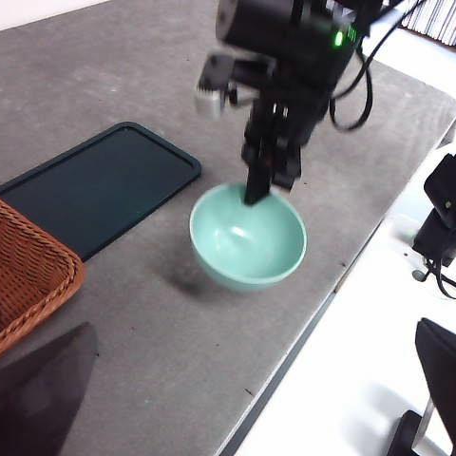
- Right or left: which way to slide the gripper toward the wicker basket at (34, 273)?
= left
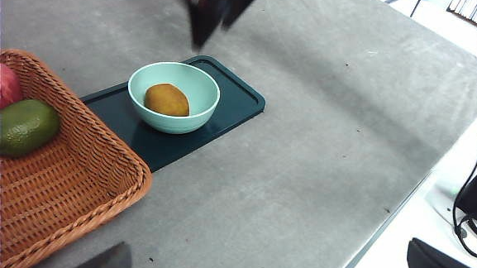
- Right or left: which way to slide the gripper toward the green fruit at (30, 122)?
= left
